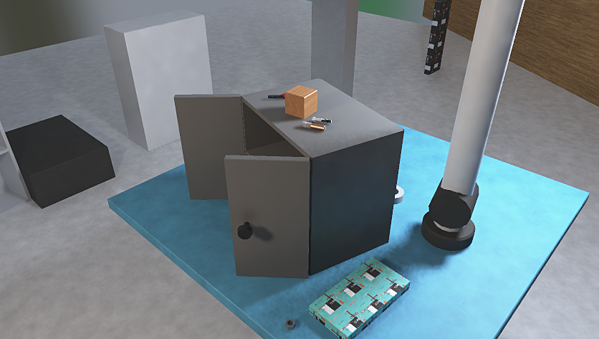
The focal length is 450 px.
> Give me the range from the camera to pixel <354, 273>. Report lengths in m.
0.855
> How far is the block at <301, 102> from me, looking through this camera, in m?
0.835
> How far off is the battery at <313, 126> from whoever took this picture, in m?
0.811
